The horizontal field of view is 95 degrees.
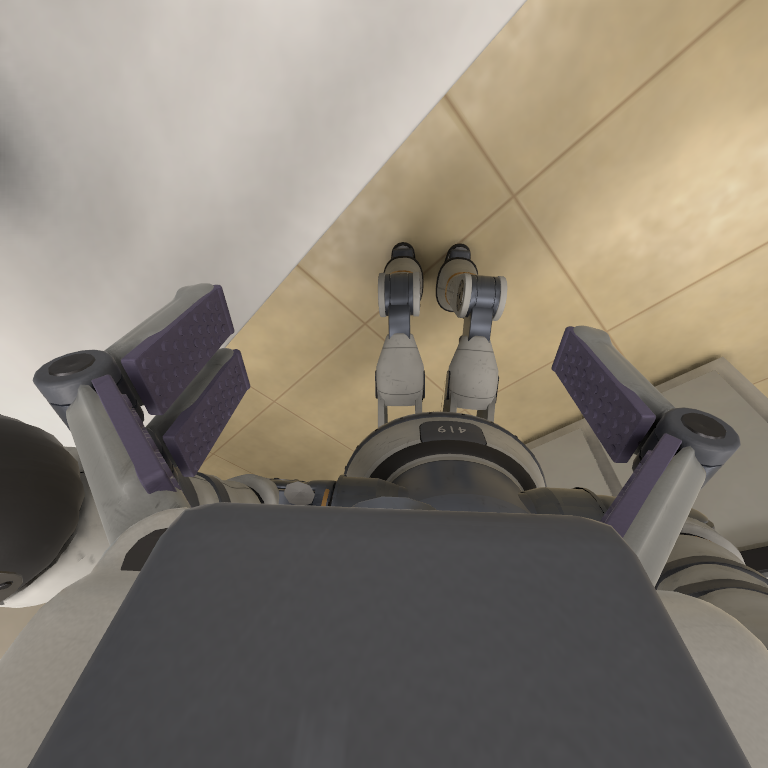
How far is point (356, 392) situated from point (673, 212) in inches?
46.20

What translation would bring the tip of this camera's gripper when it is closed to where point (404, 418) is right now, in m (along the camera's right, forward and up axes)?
(0.029, 0.432, -0.071)

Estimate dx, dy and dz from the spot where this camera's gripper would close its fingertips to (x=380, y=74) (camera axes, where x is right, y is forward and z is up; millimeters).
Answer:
(-6, 55, 151)

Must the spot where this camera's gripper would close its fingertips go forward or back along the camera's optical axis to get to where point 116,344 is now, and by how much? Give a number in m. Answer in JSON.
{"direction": "back", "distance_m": 0.044}

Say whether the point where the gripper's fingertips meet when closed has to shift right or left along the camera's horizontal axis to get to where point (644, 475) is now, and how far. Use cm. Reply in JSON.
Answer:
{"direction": "right", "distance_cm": 5.0}

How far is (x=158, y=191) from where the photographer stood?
233 mm

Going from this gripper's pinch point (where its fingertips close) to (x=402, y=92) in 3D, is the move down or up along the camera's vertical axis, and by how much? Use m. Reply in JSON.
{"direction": "up", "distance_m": 0.145}

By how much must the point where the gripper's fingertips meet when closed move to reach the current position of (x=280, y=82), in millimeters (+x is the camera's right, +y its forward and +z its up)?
(-62, 60, 151)

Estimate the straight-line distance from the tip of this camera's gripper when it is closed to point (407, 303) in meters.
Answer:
0.614

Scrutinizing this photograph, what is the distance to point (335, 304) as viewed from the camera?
121.1 cm

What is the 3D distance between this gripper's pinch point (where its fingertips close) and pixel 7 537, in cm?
17.4

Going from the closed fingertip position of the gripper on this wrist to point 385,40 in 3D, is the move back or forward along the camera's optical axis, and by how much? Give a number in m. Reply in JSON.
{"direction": "forward", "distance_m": 0.046}

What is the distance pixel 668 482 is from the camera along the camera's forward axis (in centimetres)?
7.1

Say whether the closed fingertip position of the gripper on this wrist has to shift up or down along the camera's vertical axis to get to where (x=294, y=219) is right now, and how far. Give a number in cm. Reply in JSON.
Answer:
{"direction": "up", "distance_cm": 9.8}

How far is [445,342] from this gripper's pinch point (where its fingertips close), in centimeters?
118.8

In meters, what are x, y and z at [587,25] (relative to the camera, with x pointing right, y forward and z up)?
(0.427, 0.730, 0.752)

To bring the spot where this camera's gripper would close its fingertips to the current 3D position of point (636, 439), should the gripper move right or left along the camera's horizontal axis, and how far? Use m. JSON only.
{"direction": "right", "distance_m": 0.062}

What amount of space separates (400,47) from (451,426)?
418mm

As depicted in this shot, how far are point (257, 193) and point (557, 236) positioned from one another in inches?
40.49

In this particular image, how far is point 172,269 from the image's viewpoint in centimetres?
27.1
